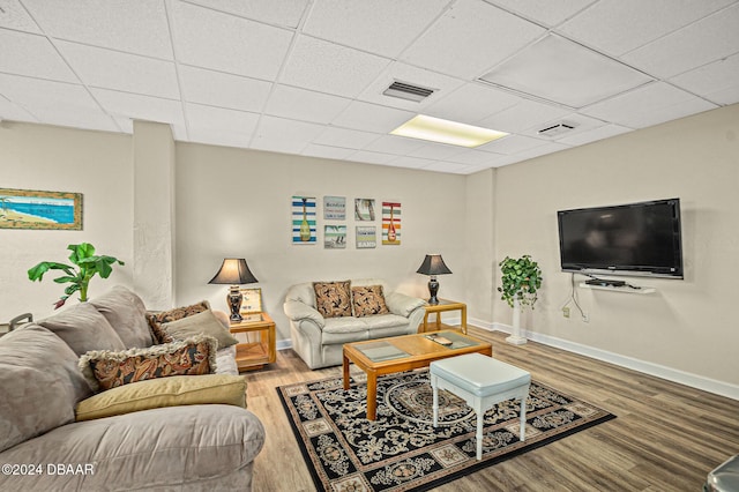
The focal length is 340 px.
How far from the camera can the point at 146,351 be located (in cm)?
172

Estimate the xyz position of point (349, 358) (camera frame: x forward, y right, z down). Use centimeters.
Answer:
(318, -19, 106)

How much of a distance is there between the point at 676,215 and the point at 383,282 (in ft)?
11.1

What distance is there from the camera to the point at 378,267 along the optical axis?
5.31 meters

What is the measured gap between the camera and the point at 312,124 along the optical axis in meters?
3.50

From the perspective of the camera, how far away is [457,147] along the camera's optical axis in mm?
4359

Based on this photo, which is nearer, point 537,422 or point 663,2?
point 663,2

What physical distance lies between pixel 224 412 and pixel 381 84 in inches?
96.3

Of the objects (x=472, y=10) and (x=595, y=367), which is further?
(x=595, y=367)

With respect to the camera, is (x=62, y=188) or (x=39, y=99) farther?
(x=62, y=188)

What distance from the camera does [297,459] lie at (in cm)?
223

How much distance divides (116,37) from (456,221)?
16.8 feet

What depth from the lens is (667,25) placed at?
1.96 m

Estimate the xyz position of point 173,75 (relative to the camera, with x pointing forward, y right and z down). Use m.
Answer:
(2.51, -1.46, -1.27)

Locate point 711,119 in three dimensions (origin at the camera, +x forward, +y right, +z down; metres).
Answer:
(3.22, 3.28, -1.21)

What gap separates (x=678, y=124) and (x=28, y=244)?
6814 mm

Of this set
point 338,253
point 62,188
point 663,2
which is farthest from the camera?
point 338,253

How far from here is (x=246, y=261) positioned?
4.41m

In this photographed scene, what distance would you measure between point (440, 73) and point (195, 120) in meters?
2.46

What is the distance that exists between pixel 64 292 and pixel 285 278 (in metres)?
2.37

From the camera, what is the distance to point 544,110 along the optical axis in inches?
124

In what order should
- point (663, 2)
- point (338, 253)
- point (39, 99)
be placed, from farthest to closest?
point (338, 253) > point (39, 99) > point (663, 2)

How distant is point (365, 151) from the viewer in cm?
452
